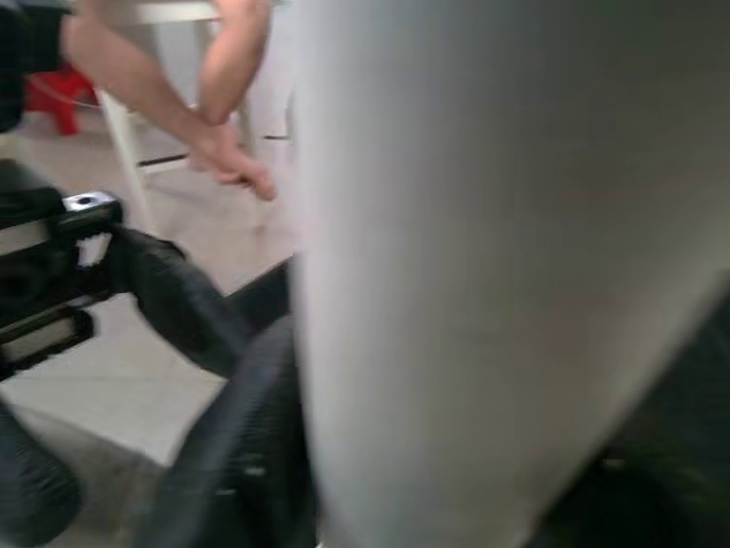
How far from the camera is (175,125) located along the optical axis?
2.761 feet

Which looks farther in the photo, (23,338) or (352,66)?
(23,338)

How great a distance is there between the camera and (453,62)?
0.05 metres

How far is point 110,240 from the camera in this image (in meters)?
0.17

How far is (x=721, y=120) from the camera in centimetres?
4.6

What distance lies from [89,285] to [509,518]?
0.16m

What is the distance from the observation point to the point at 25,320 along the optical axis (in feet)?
0.49

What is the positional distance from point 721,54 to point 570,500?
55mm

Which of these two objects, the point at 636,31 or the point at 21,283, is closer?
the point at 636,31

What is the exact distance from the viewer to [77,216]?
154 millimetres

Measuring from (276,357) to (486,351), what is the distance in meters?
0.03

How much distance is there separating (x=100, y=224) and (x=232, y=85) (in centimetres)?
74.1

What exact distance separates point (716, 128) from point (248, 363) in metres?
0.06

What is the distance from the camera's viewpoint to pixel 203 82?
0.82 meters

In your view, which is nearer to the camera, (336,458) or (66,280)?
(336,458)

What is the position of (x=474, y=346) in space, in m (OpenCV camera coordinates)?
(0.015, 0.010, 0.062)

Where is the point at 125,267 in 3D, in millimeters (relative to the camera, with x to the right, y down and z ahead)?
(-85, -2, 164)

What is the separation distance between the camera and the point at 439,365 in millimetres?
64

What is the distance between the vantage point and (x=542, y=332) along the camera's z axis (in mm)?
60

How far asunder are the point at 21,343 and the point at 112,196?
0.186 ft

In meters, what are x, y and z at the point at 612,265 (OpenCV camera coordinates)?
(0.030, -0.001, 0.054)
